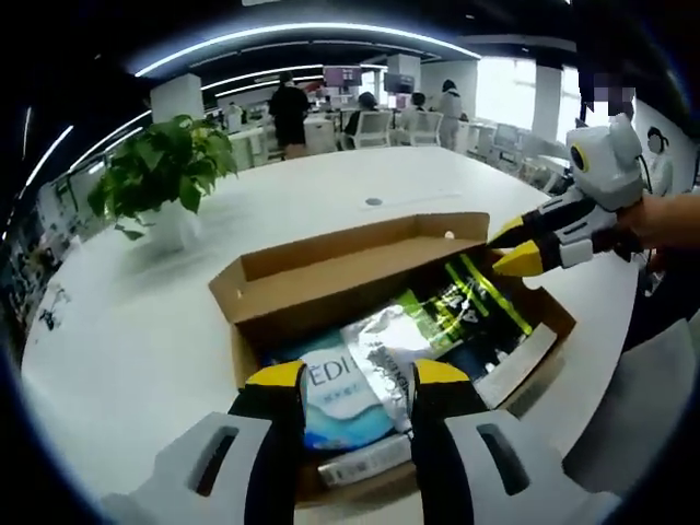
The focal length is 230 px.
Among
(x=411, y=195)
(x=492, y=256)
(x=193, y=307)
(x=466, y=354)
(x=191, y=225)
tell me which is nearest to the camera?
(x=466, y=354)

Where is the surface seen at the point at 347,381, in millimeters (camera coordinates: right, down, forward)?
(-10, 105, 184)

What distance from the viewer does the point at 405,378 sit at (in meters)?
0.175

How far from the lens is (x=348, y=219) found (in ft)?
1.573

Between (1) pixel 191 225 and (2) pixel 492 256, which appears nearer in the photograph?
(2) pixel 492 256

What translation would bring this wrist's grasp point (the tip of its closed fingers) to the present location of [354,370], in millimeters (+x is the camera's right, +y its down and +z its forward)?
(-1, 47, 66)

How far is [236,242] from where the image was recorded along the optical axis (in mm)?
431

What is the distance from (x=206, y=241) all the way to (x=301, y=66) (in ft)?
21.123

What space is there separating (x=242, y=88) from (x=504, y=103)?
6429mm

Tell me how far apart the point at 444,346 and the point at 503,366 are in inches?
2.33

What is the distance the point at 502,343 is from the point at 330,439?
17.3cm

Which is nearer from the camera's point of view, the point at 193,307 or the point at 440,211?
the point at 193,307

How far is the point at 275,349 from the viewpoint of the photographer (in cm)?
20.4

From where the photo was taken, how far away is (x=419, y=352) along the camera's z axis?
0.187 meters

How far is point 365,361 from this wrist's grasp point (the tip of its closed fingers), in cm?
8.1

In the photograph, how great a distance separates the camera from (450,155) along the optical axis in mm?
966

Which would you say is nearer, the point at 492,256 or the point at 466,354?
the point at 466,354

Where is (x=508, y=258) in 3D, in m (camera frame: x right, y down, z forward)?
(0.131, -0.002, 0.172)

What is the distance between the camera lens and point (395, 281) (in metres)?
0.221

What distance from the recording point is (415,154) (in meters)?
0.945

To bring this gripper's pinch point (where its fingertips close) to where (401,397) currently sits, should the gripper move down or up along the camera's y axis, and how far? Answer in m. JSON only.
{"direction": "down", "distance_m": 0.062}

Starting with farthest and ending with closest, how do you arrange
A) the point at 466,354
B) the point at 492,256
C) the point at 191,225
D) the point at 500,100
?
the point at 500,100
the point at 191,225
the point at 492,256
the point at 466,354

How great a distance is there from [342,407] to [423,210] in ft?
1.466

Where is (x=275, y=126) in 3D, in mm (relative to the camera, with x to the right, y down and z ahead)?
(-1000, -1614, 2304)

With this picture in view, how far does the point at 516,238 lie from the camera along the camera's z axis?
0.199 m

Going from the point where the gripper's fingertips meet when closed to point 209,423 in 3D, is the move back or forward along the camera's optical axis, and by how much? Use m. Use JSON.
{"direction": "back", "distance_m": 0.077}

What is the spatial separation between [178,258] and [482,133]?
5.208 m
